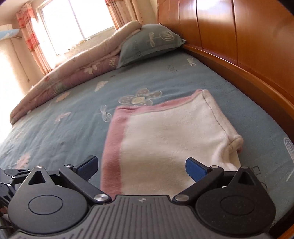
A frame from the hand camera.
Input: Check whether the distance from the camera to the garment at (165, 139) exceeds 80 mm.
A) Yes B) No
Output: A)
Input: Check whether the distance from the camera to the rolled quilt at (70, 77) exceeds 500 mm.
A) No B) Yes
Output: B)
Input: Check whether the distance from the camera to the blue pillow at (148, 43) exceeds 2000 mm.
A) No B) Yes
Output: A)
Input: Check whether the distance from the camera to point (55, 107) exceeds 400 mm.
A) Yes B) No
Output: A)
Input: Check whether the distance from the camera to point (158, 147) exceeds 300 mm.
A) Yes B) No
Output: B)
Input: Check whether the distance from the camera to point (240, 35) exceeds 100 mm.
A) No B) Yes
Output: B)
